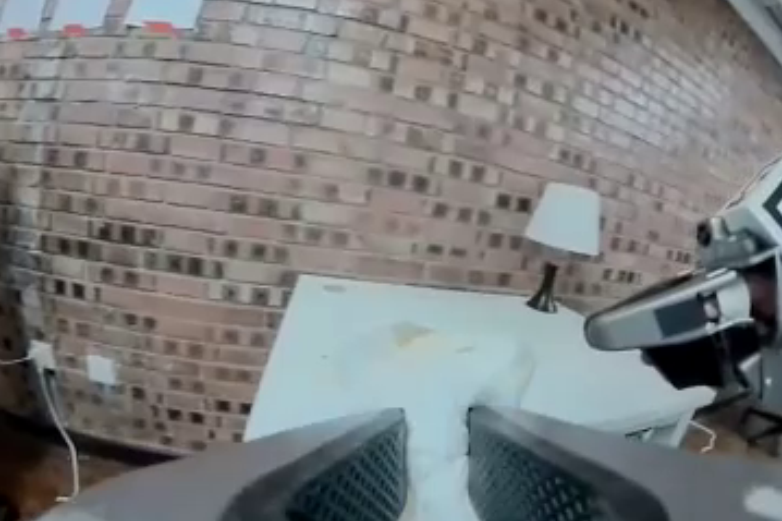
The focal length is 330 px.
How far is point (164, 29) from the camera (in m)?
0.638
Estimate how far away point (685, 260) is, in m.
1.276
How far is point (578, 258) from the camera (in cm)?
109.0
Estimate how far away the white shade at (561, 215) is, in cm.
88.9
